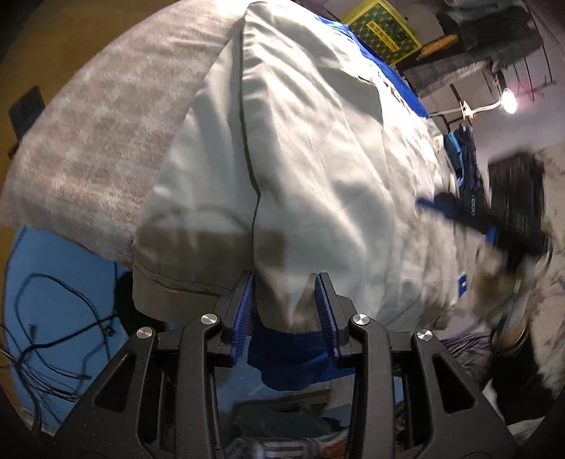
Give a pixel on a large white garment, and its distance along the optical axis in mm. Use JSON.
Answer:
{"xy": [317, 169], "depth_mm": 152}

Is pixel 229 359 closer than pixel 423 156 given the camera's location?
Yes

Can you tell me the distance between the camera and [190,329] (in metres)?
0.068

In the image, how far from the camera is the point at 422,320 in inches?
12.04

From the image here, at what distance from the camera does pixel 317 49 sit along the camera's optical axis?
20.6cm

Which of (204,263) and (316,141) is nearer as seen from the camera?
(204,263)

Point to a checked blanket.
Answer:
[105, 134]

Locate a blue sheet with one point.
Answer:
[59, 254]

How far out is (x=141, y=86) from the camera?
0.410 ft

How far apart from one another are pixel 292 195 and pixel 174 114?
112 mm

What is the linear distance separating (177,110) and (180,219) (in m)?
0.091

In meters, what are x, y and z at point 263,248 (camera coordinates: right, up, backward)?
(-0.012, -0.013, -0.125)

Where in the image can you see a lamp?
[509,102]

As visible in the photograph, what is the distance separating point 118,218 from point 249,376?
463mm

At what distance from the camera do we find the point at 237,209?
134mm

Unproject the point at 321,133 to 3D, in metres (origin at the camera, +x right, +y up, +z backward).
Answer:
(0.031, 0.077, -0.170)

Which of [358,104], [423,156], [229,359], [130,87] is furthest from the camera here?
[423,156]

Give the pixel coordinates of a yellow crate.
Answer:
(384, 31)

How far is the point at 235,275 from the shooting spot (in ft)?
0.441

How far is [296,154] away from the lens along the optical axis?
142mm

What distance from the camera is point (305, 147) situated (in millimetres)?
151

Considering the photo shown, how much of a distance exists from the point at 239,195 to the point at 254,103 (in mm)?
71
